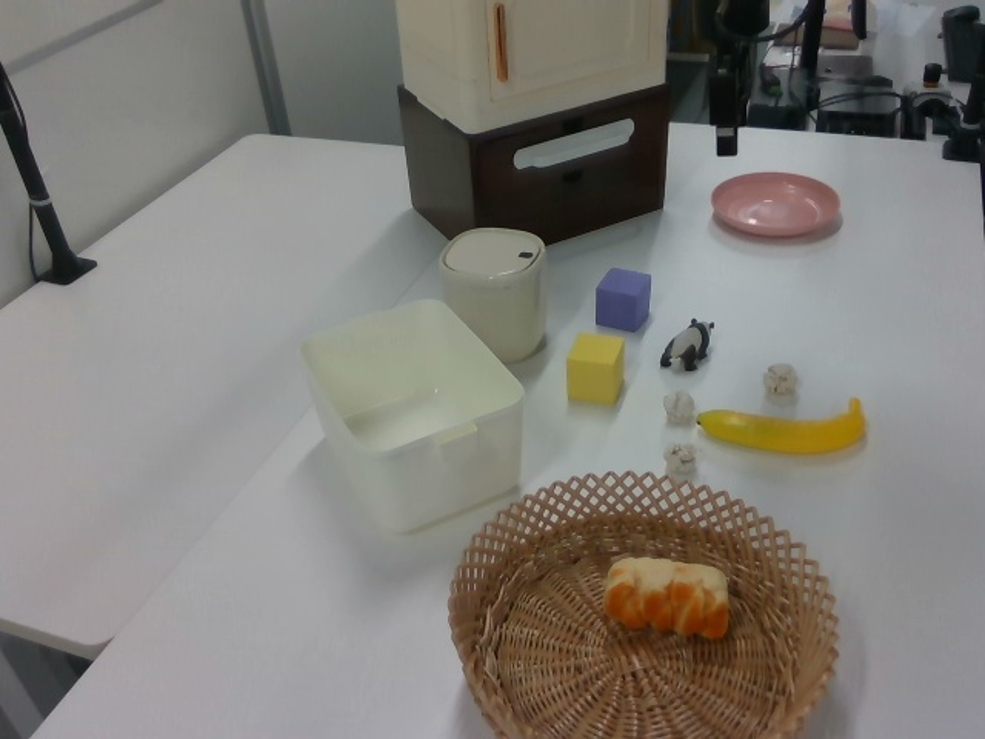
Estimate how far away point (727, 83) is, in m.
0.926
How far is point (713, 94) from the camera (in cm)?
93.8
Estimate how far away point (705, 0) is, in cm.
91.9
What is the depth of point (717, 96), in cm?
93.7
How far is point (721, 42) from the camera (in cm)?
93.3
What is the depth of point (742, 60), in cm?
95.5
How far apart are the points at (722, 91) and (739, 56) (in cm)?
4.4
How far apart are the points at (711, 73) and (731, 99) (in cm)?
3.3
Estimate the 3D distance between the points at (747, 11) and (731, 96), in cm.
8.0
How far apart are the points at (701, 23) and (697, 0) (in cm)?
2.2
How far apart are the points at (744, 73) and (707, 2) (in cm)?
8.3
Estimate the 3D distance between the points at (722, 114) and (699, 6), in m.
0.107
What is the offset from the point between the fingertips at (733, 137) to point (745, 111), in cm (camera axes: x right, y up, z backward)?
1.7, 3.2, -1.3
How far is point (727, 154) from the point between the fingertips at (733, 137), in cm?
4.2
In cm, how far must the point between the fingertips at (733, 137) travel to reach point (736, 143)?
4.4
